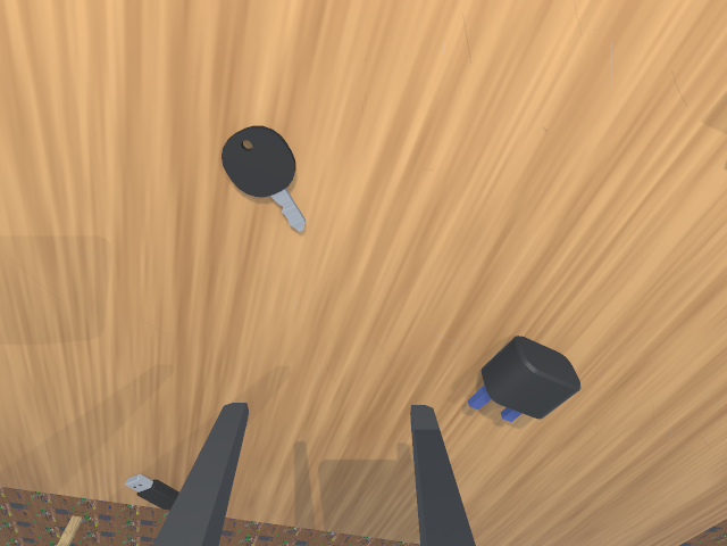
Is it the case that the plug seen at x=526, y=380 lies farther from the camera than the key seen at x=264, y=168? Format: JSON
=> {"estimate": true}
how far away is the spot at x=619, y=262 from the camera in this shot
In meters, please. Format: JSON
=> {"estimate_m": 0.184}
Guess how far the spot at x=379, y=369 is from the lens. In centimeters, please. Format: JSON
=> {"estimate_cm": 22.5}
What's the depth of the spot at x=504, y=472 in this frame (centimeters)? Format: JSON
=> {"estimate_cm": 28.7}
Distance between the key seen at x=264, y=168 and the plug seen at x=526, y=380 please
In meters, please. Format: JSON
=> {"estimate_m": 0.146}
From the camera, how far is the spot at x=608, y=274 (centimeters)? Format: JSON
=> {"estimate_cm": 18.8}
